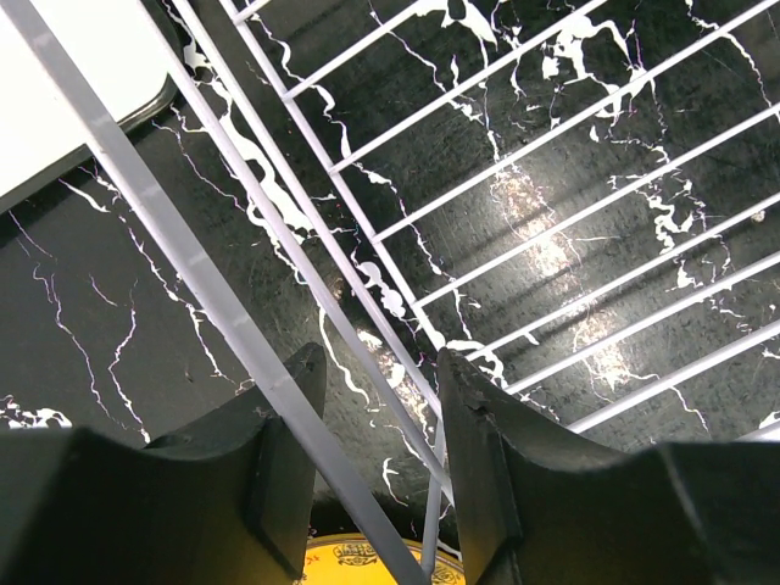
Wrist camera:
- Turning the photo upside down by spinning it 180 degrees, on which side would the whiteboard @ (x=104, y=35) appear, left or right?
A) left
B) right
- B) right
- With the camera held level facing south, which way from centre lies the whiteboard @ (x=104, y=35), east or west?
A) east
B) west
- A) east
